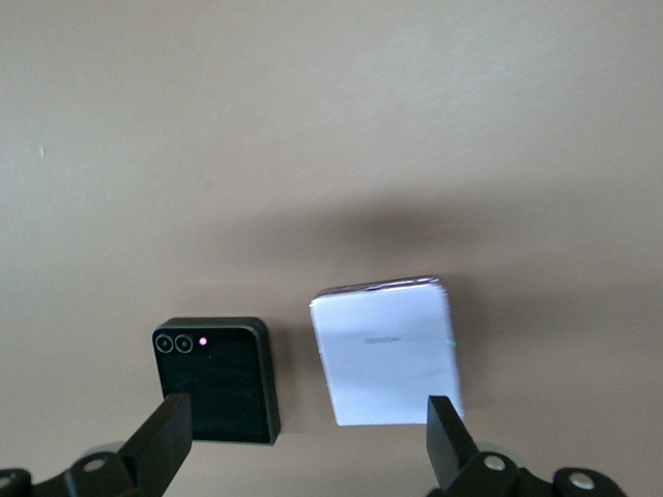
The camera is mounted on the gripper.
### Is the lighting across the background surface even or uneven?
It is uneven, with brighter areas and soft, blurry shadows.

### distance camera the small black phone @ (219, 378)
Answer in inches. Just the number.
9.8

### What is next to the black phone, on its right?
A pale, shiny, flat phone-like object is to the right of the black phone.

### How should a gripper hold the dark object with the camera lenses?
Grip it gently by its side edges, keeping the jaws off the lenses.

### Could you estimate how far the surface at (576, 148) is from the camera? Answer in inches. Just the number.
7.7

